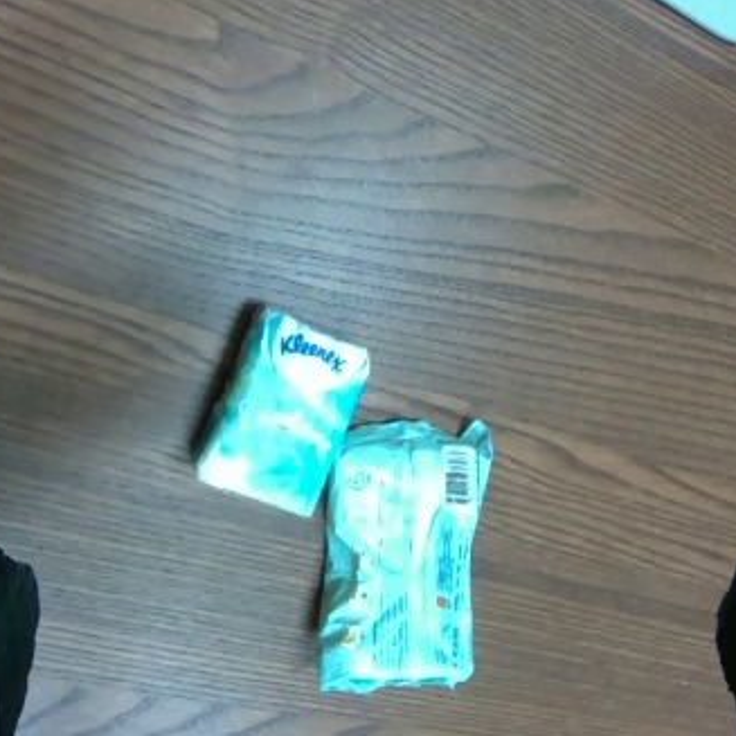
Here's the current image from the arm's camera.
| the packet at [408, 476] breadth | 63 mm. |
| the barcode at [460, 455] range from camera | 332 mm. |
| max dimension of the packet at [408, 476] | 115 mm. |
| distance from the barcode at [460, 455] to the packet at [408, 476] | 27 mm. |
